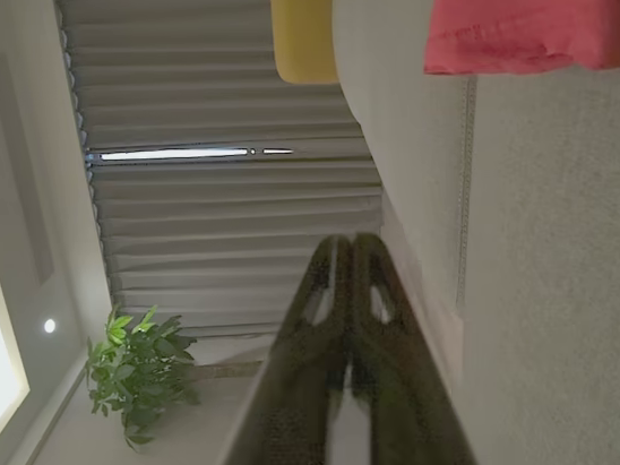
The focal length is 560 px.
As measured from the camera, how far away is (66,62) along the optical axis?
3.61m

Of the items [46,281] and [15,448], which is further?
[46,281]

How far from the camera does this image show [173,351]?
3555 mm

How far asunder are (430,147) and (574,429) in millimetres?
440

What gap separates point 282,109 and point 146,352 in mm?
1797

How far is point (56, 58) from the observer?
3582mm

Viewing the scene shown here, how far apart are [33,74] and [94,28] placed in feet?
1.61

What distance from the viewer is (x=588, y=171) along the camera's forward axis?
212mm

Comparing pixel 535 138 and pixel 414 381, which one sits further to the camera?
pixel 535 138

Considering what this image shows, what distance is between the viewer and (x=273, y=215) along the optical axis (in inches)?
160.93

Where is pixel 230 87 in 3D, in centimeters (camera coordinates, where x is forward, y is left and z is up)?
(371.4, 53.0, 96.8)

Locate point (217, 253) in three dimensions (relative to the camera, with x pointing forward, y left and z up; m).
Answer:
(4.211, 0.682, -0.156)

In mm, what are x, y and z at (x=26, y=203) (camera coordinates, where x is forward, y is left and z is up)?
(3710, 1835, 195)

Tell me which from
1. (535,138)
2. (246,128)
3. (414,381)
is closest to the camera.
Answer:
(414,381)

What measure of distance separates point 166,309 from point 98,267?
589 millimetres

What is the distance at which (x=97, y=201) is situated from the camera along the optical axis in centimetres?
404.9

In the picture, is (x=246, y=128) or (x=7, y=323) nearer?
(x=7, y=323)

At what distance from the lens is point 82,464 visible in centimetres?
337.2

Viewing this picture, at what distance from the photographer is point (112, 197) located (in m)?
4.03

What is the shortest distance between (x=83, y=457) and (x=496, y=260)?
3663 mm

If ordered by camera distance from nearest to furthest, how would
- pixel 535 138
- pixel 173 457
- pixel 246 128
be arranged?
pixel 535 138
pixel 173 457
pixel 246 128

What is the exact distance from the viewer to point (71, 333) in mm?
4309

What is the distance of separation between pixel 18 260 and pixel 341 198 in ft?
7.04
